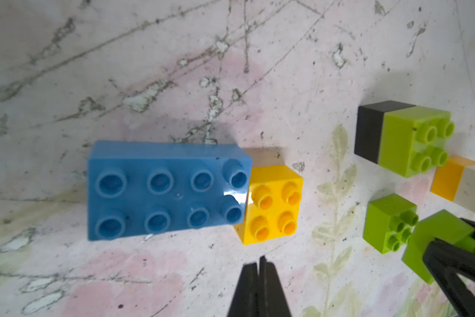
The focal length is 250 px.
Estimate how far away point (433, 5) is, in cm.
16.4
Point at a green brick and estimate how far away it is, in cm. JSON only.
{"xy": [392, 217], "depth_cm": 17.2}
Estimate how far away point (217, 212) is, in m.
0.110
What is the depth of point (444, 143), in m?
0.140
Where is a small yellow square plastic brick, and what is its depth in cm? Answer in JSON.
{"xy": [275, 182], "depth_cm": 12.0}
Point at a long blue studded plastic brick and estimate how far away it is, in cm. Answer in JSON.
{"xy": [159, 188], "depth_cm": 9.4}
